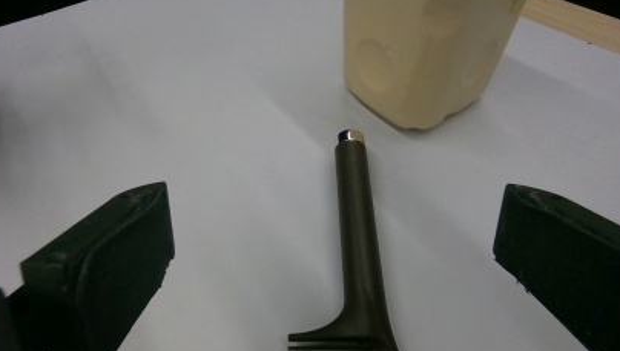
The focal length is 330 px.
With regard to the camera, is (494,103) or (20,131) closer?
(494,103)

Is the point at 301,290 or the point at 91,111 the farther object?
the point at 91,111

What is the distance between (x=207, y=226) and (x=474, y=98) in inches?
7.57

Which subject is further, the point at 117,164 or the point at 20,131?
the point at 20,131

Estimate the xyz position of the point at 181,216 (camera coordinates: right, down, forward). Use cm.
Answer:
(-7.6, 2.5, 19.7)

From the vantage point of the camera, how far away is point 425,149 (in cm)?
21.4

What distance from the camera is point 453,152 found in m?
0.21

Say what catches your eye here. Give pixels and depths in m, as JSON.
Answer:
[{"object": "cup", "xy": [428, 51], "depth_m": 0.168}, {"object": "knife", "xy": [355, 219], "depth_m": 0.169}]

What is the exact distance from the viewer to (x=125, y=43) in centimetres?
32.5

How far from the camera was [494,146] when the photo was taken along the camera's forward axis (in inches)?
8.34

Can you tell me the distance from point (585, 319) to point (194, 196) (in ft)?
0.62

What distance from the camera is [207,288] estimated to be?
16.9 cm

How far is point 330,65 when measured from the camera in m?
0.28

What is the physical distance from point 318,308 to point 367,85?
0.14 meters

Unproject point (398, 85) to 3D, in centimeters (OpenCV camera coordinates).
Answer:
(5.2, -5.3, 19.5)

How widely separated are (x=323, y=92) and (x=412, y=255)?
141 mm

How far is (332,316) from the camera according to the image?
0.16 metres

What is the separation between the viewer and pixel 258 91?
26.4 cm
